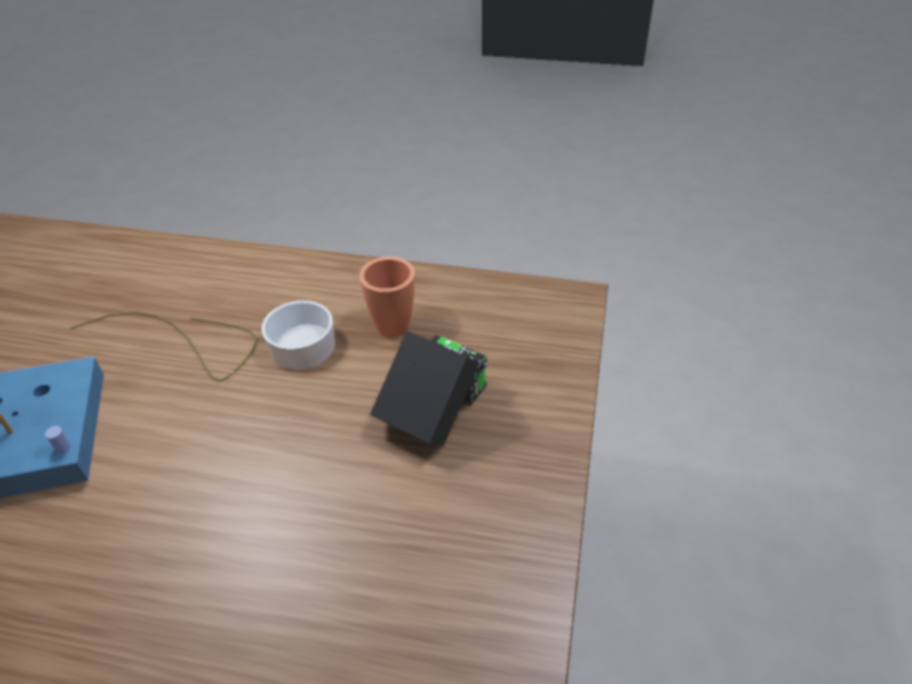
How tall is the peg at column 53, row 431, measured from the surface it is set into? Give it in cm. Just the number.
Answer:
2.5
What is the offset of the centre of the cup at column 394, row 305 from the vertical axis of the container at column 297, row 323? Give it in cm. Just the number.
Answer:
11.2
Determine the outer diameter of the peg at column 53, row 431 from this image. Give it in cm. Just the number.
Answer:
1.5
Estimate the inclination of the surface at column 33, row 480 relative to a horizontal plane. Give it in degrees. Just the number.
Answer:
90
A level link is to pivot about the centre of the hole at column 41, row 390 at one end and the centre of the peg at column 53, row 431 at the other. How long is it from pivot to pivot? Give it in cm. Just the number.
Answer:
9.6
